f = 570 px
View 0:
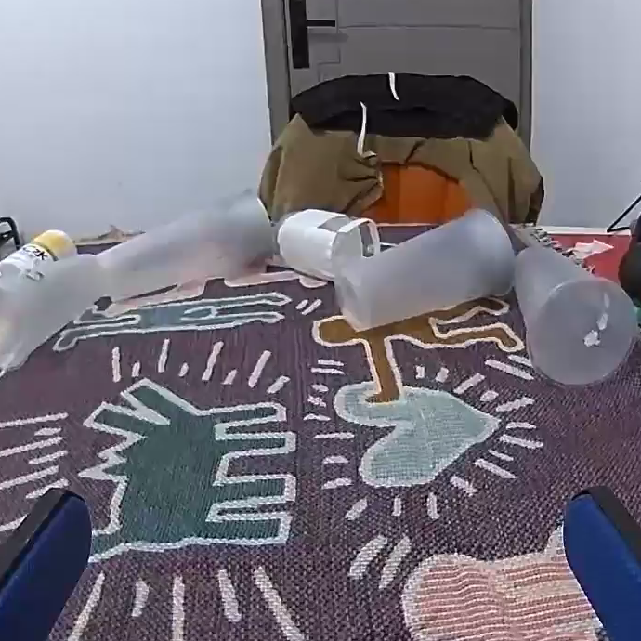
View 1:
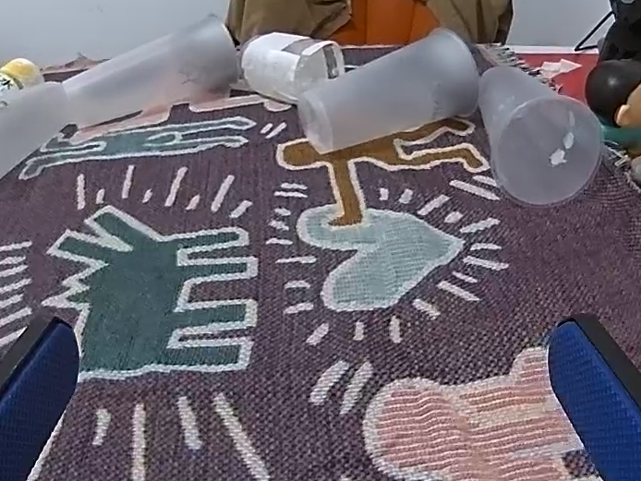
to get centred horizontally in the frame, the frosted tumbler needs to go left.
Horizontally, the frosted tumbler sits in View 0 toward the left.
